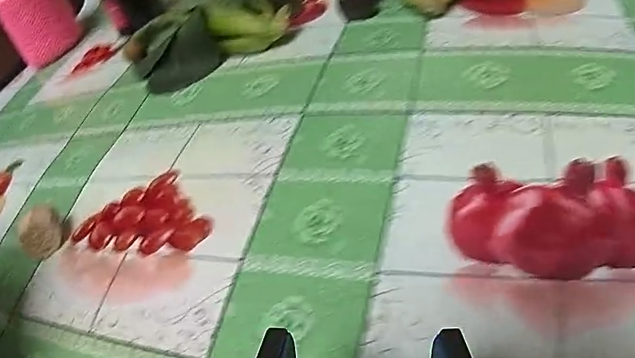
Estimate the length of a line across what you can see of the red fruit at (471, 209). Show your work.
True size ≈ 2.2 cm
Endpoints: (450, 205), (501, 216)
Size in the image = √((501 - 450)² + (216 - 205)²) = 52 px
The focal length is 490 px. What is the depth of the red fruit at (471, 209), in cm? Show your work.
Depth = focal length × true size / size in the image = 490 × 2.2 / 52 = 20.7 cm
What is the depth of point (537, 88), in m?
0.239
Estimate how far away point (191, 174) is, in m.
0.254
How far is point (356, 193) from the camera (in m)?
0.216
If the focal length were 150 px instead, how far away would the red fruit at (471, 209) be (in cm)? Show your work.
Depth = focal length × true size / size in the image = 150 × 2.2 / 52 = 6.3 cm
